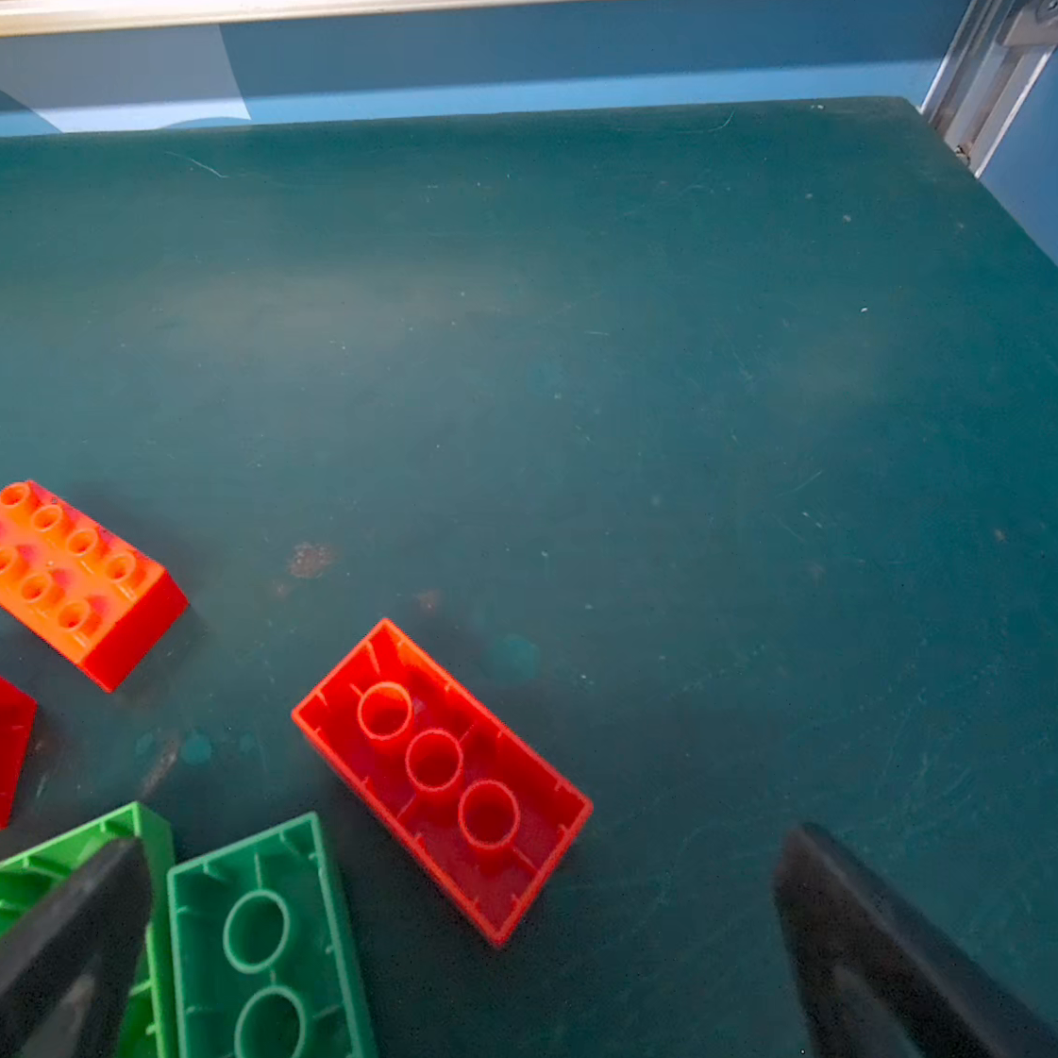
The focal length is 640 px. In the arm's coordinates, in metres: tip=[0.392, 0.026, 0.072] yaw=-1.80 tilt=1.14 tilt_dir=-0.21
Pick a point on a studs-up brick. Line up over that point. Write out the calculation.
Studs-up brick: pixel (86, 591)
Where the gripper would land: (442, 938)
Error right in the image ≈ -0.097 m
Error up in the image ≈ 0.076 m
Image right, in the arm's axes = (cos(yaw), sin(yaw)) = (cos(-1.80), sin(-1.80)) = (-0.227, -0.974)
Image up, in the arm's axes = (-sin(yaw), cos(yaw)) = (0.974, -0.227)
Move = error right × image right + error up × image up = -0.097 × (-0.227, -0.974) + 0.076 × (0.974, -0.227) = (0.096, 0.077) m
New position = tip + move = (0.392, 0.026) + (0.096, 0.077) = (0.488, 0.103) m
Length of the move = √(0.096² + 0.077²) = 0.123 m
Lined up before moving (within 0.02 m)? 0.123 ≥ 0.02, so no
